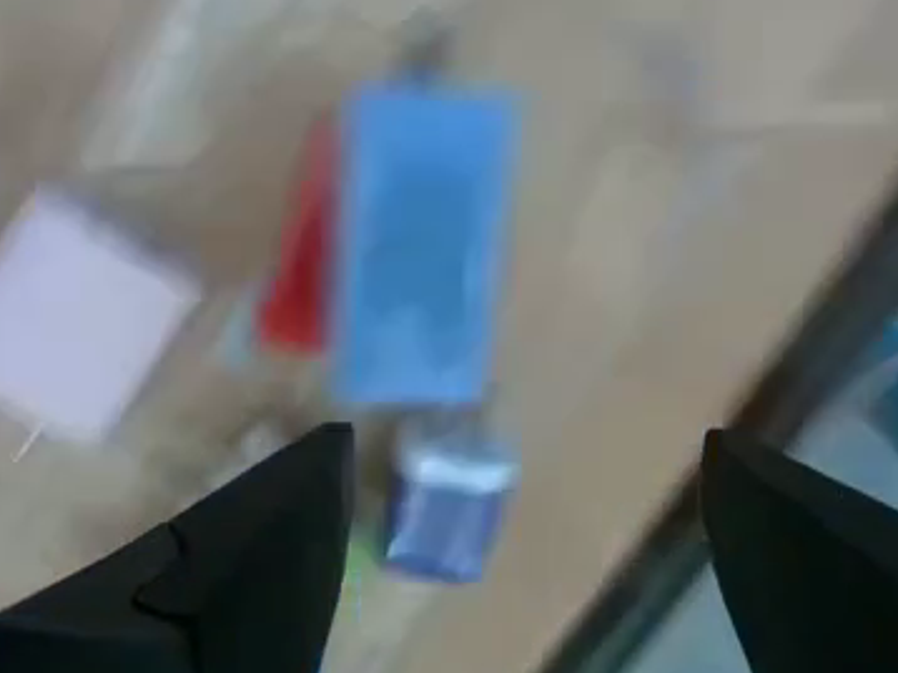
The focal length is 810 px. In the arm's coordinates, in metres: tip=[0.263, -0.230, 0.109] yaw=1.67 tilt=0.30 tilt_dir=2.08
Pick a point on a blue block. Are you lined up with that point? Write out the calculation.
Blue block: pixel (422, 239)
Where the gripper would land: (447, 377)
Error right in the picture ≈ -0.004 m
Error up in the picture ≈ 0.026 m
Picture right, in the arm's axes = (cos(yaw), sin(yaw)) = (cos(1.67), sin(1.67)) = (-0.099, 0.995)
Picture up, in the arm's axes = (-sin(yaw), cos(yaw)) = (-0.995, -0.099)
Move = error right × picture right + error up × picture up = -0.004 × (-0.099, 0.995) + 0.026 × (-0.995, -0.099) = (-0.025, -0.007) m
New position = tip + move = (0.263, -0.230) + (-0.025, -0.007) = (0.238, -0.237) m
Length of the move = √((-0.025)² + (-0.007)²) = 0.026 m
Lined up (within 0.02 m)? 0.026 ≥ 0.02, so no
